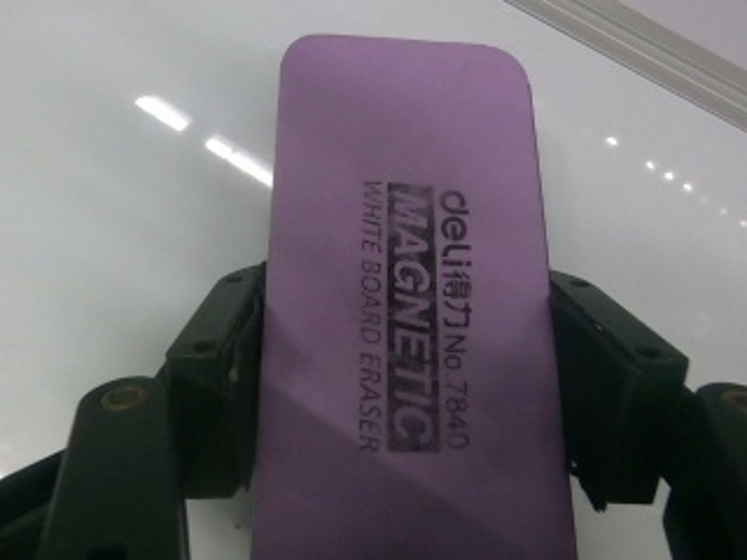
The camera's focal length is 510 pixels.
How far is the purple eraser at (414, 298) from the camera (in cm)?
8.0
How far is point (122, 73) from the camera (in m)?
0.127
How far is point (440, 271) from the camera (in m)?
0.080
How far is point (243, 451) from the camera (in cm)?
7.1
